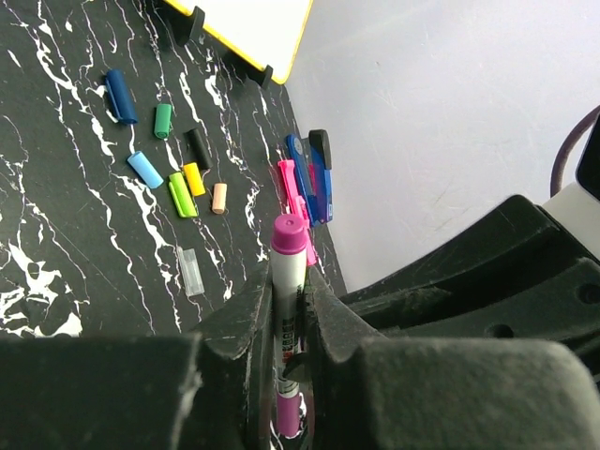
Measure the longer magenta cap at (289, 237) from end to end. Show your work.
Actual span ≈ 1.1 cm
Endpoints: (289, 214), (289, 254)
Span in the image = 254 − 214 = 40 px
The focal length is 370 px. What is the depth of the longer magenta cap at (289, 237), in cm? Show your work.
Depth = focal length × actual span ÷ span in the image = 370 × 1.1 ÷ 40 = 10.2 cm
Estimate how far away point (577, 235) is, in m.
0.145
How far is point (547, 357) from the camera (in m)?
0.033
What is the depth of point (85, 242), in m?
0.242
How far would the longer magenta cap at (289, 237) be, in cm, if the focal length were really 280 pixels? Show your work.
Depth = focal length × actual span ÷ span in the image = 280 × 1.1 ÷ 40 = 7.7 cm
